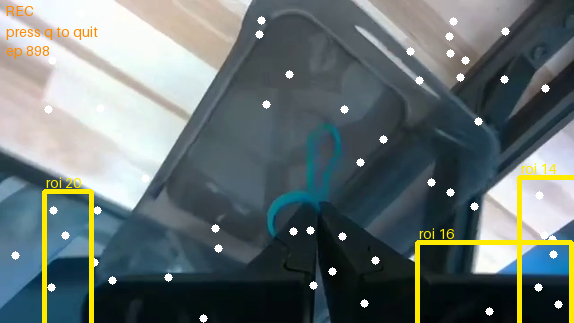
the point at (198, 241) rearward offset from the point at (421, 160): 53 mm
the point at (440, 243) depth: 152 mm
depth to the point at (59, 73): 193 mm
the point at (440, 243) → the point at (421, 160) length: 77 mm
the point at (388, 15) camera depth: 185 mm
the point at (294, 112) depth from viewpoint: 212 mm
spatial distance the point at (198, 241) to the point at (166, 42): 168 mm
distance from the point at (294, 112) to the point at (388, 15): 87 mm
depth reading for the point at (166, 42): 187 mm
